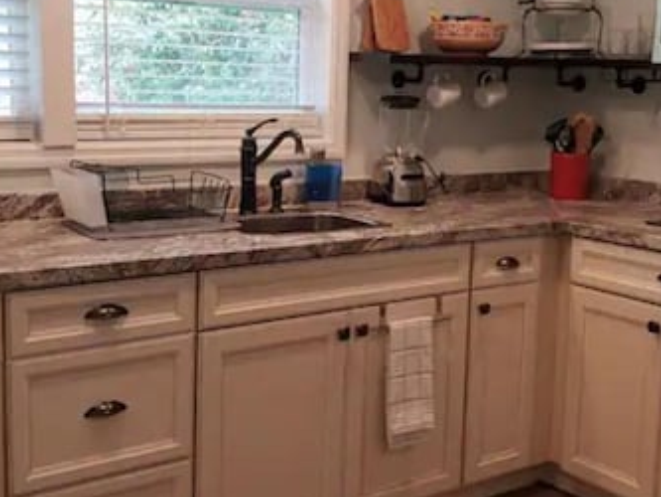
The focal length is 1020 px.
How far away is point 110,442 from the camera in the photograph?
7.69 feet

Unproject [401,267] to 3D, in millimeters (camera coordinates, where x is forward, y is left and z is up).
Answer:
(2783, -196, -52)

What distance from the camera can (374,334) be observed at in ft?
9.02

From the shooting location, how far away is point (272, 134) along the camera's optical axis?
10.6ft

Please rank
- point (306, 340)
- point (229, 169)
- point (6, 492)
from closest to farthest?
point (6, 492) < point (306, 340) < point (229, 169)

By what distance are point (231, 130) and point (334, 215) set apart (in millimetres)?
419

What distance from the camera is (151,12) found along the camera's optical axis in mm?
2998

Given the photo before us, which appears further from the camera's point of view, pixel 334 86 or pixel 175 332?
pixel 334 86

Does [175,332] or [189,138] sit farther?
[189,138]

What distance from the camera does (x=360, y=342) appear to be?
2.72m

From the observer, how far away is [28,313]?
7.15ft

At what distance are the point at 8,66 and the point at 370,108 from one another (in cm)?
119

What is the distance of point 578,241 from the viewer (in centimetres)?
305

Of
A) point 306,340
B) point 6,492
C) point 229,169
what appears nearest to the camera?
point 6,492

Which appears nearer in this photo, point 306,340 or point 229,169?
point 306,340

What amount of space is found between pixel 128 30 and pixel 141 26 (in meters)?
0.05

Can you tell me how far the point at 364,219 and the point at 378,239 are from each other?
0.33 m

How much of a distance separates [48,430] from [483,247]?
1325 millimetres

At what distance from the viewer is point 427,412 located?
9.41ft

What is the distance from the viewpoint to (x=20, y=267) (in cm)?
216

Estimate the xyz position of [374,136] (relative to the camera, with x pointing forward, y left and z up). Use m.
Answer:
(3.43, -0.15, 0.38)

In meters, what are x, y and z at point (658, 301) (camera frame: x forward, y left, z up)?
(2.84, -0.92, -0.15)

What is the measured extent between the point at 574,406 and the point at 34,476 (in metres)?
1.66
